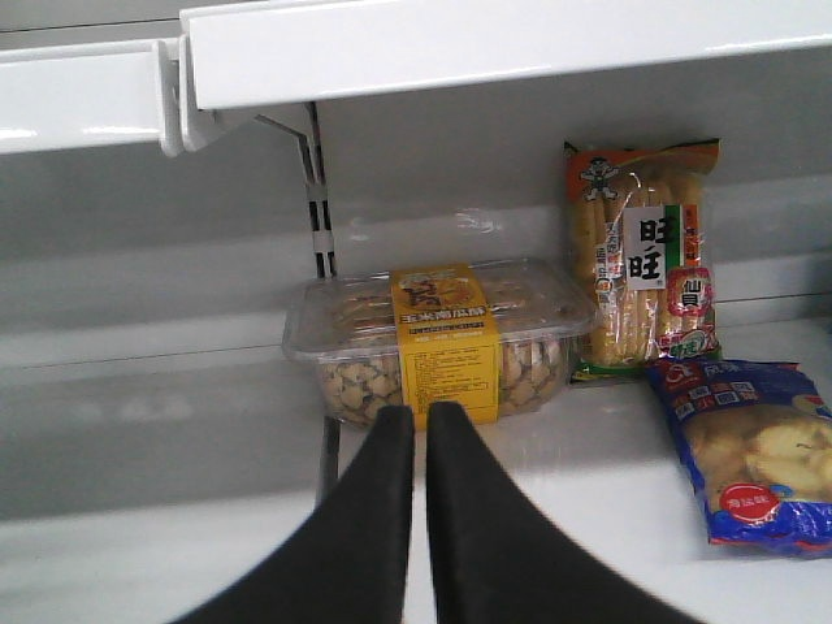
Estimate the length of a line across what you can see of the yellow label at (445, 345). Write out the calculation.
Real size ≈ 7.2 cm
Endpoints: (399, 351), (499, 340)
Size in pixels = sqrt((499 - 399)^2 + (351 - 340)^2) = 101 px
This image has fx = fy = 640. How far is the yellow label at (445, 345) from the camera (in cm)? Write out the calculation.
Depth = focal length * real size / size in pixels = 640 * 7.2 / 101 = 45.6 cm
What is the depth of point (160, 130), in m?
0.205
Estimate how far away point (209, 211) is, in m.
0.578
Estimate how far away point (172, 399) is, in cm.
59.1
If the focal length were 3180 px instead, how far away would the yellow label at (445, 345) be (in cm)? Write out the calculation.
Depth = focal length * real size / size in pixels = 3180 * 7.2 / 101 = 226.7 cm
